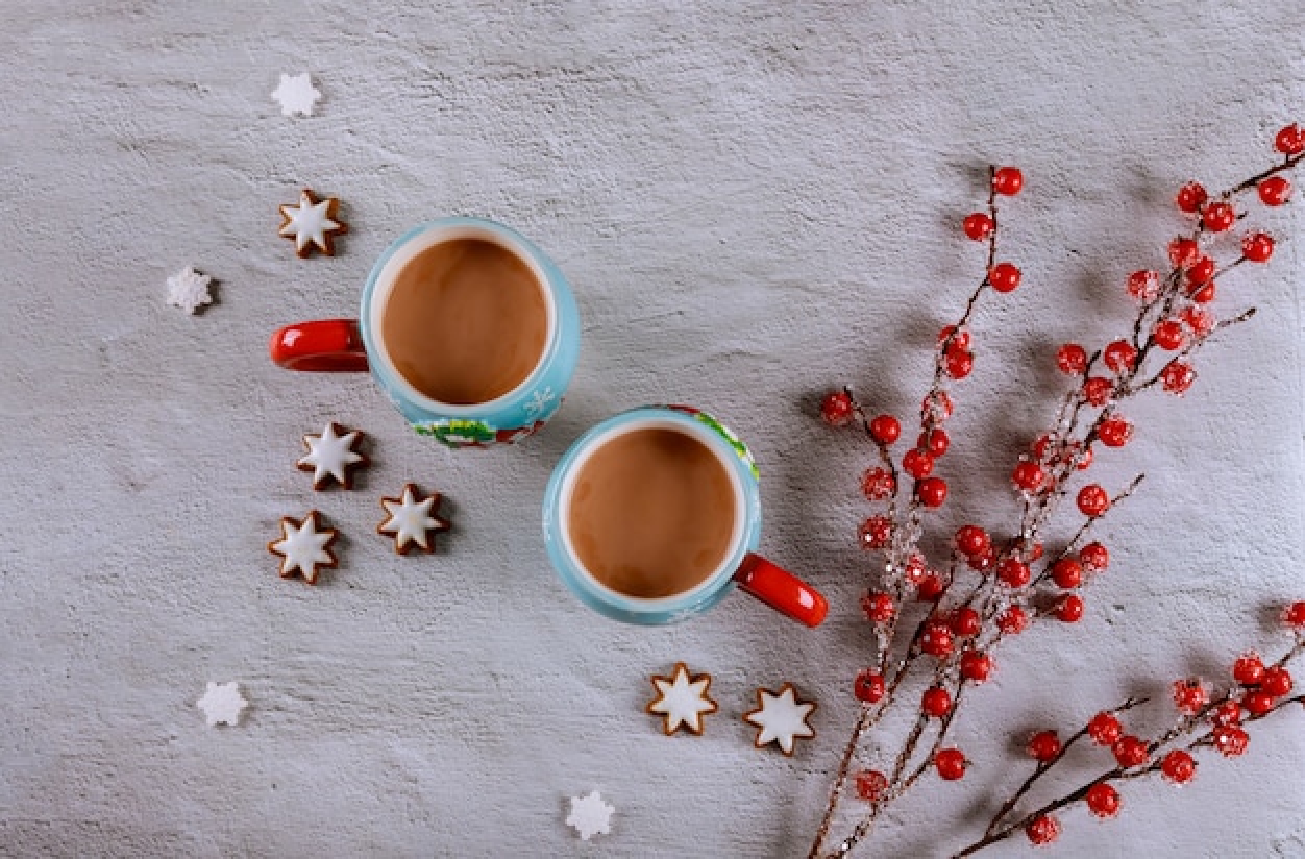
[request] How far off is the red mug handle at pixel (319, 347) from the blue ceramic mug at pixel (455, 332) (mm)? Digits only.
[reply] 60
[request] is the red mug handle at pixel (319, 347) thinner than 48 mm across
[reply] yes
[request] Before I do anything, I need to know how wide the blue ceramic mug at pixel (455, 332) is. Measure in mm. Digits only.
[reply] 98
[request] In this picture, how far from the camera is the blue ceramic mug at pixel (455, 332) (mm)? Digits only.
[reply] 753
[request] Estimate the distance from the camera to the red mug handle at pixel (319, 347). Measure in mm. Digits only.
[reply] 727
